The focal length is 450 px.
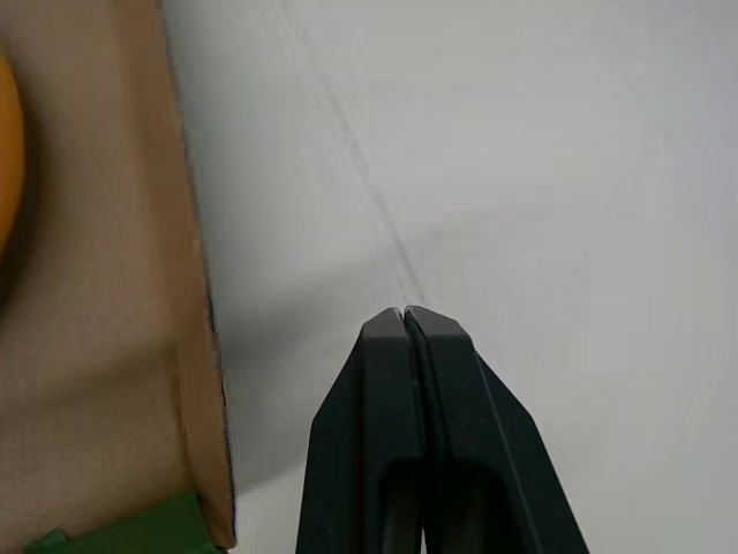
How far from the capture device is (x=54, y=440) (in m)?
0.12

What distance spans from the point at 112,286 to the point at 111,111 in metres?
0.06

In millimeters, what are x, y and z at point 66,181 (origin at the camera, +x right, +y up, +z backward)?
(-95, 30, -139)

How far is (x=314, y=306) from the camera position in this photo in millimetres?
155

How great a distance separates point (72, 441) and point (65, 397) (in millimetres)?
12

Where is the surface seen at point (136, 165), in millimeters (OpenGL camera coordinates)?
(-76, 37, -146)

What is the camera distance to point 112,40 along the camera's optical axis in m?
0.15

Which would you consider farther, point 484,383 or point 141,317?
point 141,317

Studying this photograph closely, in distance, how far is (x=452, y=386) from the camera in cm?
6.5

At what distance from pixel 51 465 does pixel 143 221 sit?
0.241ft

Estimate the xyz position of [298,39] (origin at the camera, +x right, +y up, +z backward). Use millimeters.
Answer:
(-29, 97, -183)

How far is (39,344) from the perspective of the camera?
0.413 ft

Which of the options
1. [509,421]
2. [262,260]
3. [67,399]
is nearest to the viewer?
[509,421]

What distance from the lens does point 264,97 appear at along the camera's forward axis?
0.557 ft

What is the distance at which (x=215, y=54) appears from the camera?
0.547 ft

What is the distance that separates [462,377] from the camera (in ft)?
0.22

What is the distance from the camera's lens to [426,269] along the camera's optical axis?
0.587 ft

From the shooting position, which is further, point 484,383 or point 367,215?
point 367,215

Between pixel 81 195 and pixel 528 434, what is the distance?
0.14 metres

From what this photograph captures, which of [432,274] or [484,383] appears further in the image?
[432,274]

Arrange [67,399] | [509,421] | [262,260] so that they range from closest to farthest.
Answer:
[509,421]
[67,399]
[262,260]

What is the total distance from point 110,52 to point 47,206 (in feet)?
0.18

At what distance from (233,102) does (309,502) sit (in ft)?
0.48
